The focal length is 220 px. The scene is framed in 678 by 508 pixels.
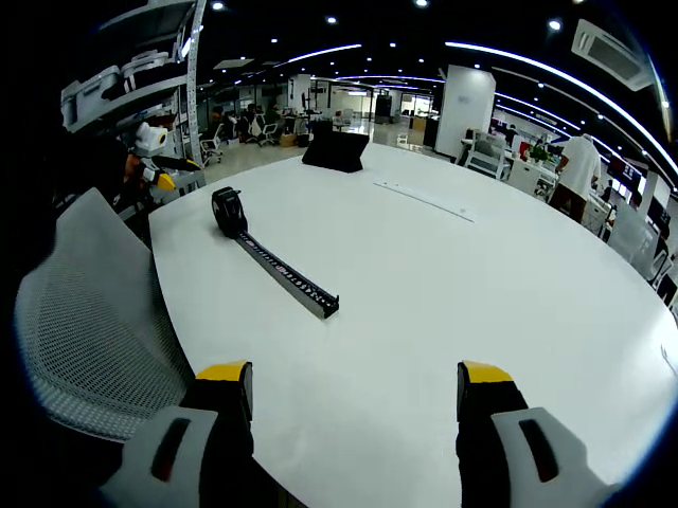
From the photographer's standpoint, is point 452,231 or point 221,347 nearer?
point 221,347

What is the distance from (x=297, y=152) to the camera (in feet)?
13.264

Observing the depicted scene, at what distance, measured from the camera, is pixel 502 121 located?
167.48 inches

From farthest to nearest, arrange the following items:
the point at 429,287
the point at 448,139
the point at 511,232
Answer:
the point at 448,139, the point at 511,232, the point at 429,287

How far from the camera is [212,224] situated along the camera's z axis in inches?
16.86

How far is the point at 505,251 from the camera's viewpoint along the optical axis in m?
0.394

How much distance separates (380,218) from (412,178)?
33.4 centimetres

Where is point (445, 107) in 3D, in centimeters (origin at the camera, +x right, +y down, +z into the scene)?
(229.6, -358.4, 402.6)

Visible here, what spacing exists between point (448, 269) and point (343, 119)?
612.5cm

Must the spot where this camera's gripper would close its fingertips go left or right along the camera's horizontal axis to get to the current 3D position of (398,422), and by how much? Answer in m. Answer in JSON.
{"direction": "right", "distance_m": 0.044}

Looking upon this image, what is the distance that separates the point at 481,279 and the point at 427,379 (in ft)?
0.674

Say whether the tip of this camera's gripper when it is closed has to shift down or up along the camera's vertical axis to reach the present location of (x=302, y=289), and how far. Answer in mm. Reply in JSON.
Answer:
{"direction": "up", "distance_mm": 24}

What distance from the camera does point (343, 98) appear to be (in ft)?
17.085

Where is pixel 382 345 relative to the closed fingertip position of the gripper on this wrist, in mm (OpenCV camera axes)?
(35, 34, 111)

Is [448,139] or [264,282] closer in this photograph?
[264,282]

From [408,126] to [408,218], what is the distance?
20.503ft

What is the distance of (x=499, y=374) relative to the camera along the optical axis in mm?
77

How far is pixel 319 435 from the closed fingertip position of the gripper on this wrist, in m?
0.105

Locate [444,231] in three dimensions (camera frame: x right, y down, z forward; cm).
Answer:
(20.1, -5.9, 43.5)

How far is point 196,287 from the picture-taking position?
0.286 metres

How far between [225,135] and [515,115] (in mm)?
7970

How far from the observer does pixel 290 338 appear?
238 millimetres

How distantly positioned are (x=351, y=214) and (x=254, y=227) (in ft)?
0.662

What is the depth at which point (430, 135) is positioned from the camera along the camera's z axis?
15.706ft

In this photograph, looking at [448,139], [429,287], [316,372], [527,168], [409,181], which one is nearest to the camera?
[316,372]

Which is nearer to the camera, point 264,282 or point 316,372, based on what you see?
point 316,372

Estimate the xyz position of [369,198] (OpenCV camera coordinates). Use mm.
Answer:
(53, -151, 537)
